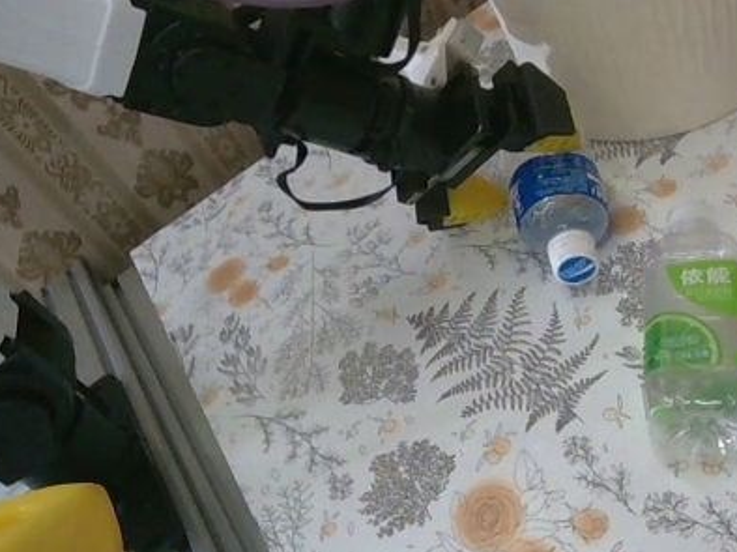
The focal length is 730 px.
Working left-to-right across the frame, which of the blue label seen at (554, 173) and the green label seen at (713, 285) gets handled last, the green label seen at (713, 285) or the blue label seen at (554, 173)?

the green label

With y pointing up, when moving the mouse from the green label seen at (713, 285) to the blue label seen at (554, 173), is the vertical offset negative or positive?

positive

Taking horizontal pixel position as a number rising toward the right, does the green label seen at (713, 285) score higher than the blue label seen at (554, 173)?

yes

